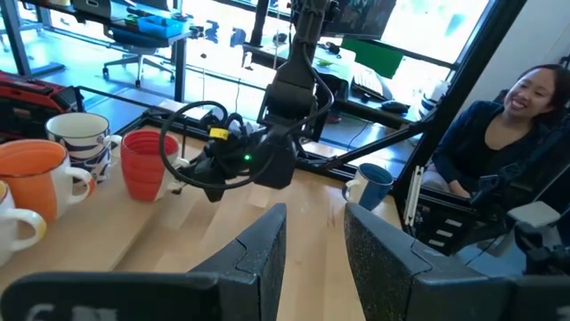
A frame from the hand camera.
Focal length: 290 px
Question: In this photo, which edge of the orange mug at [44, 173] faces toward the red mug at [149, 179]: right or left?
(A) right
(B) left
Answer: (A)

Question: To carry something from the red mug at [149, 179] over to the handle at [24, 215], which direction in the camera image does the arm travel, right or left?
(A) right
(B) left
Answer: (B)

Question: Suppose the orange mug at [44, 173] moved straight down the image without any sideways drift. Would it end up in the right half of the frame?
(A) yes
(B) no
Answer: (B)

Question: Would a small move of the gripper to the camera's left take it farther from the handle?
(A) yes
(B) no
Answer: (B)

